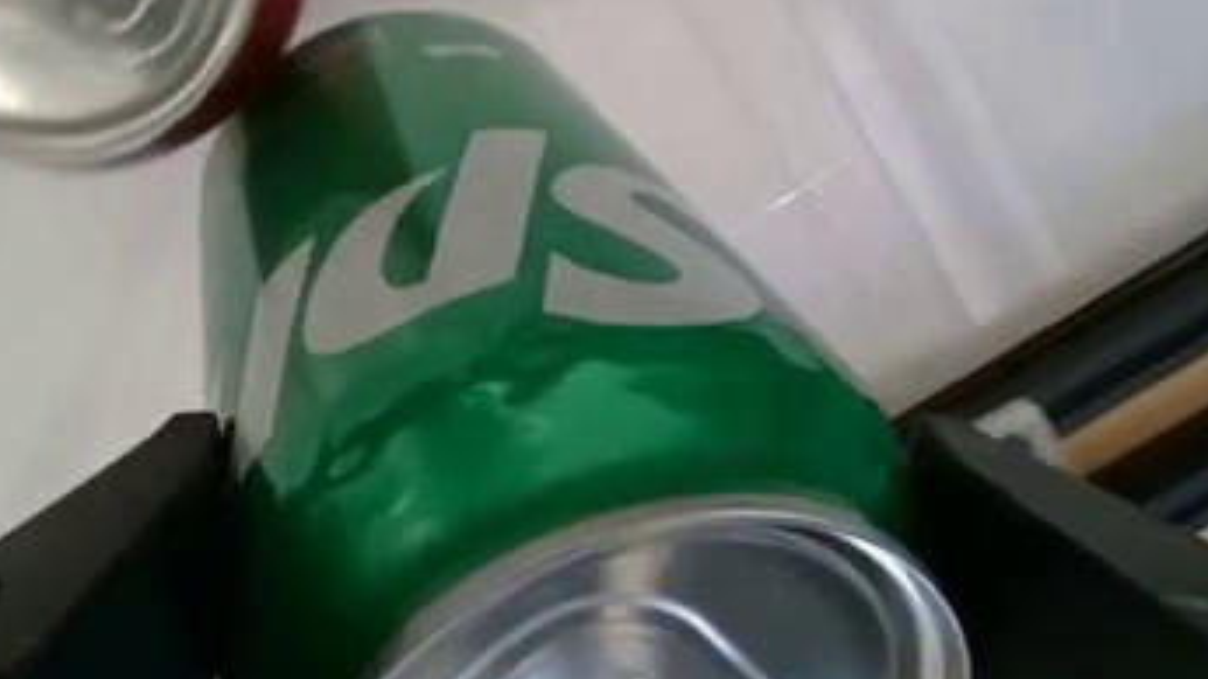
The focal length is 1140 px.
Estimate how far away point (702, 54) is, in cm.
26.8
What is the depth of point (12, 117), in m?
0.134
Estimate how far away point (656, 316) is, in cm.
8.3
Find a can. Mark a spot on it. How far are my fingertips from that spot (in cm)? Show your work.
Where the fingertips would meet: pixel (590, 468), depth ~ 10.9 cm
Can: pixel (600, 670), depth ~ 7.9 cm
Ahead = object depth - fingertip depth = 7.9 - 10.9 = -3.0 cm
Right of the fingertips ~ -0.2 cm
Down from the fingertips ~ 0.9 cm
Distance = sqrt(ahead**2 + right**2 + down**2) = sqrt((-3.0)**2 + (-0.2)**2 + 0.9**2) = 3.1 cm
